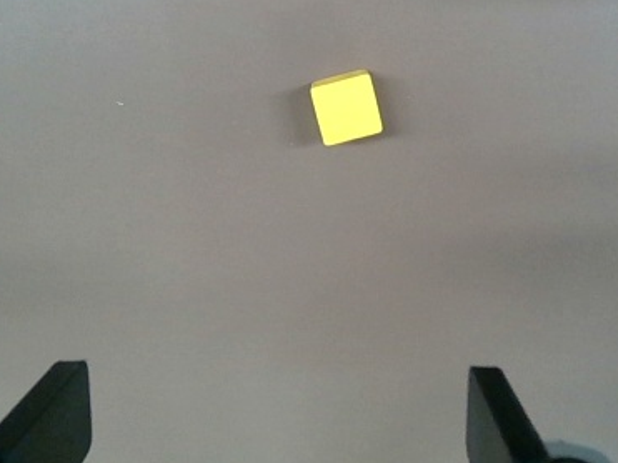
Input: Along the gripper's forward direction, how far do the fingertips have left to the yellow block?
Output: Approximately 36.3 cm.
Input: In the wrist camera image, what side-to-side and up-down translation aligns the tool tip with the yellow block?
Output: Go 2.7 cm to the right and 5.7 cm up.
